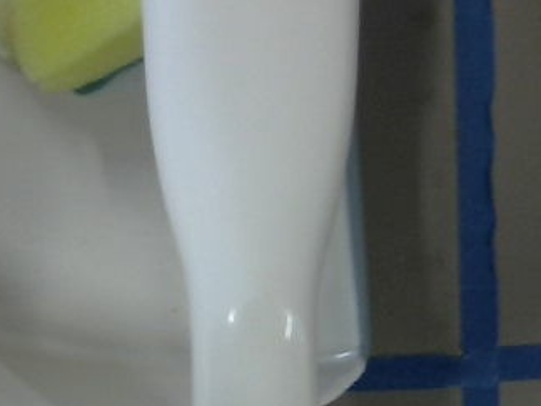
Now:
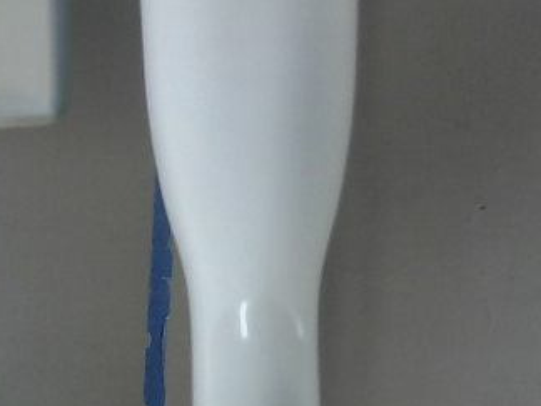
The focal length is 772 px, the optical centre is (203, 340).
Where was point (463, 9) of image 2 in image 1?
out of view
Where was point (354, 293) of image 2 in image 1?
out of view
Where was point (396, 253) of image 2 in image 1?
out of view
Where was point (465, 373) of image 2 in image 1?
out of view
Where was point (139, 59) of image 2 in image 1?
out of view
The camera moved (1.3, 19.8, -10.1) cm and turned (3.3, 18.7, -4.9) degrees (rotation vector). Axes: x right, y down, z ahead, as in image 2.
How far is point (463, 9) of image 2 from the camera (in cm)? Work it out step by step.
Same point in image 1: out of view, so can't triangulate
Depth ≈ 35.4 cm
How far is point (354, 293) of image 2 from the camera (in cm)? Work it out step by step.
Same point in image 1: out of view, so can't triangulate
Depth ≈ 36.4 cm
